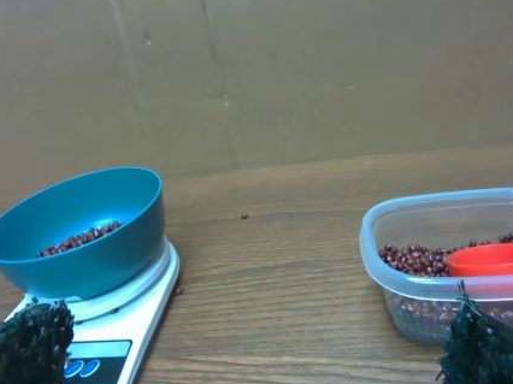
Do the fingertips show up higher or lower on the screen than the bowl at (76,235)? lower
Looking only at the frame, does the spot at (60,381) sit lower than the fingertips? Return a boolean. true
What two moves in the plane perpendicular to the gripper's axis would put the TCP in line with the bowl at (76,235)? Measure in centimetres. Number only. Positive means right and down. -21.2, 16.5
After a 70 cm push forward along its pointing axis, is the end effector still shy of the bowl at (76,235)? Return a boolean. false
